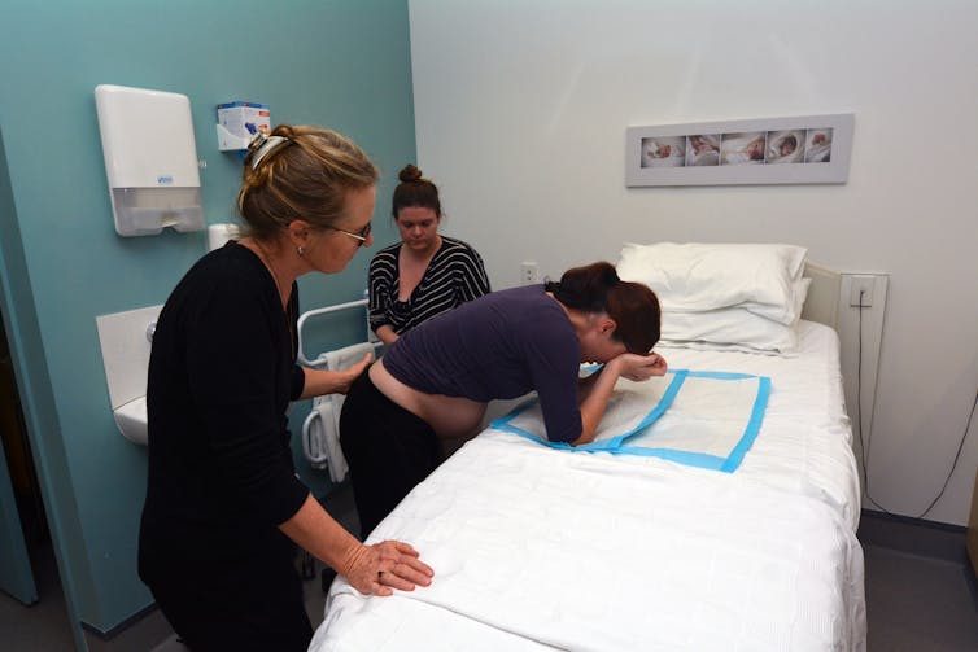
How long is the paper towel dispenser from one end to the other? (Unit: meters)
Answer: 0.39 m
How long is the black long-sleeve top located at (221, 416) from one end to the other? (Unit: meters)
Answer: 0.55 m
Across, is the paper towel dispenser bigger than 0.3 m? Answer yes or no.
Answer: no
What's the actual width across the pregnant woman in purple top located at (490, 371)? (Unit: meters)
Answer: 0.40 m
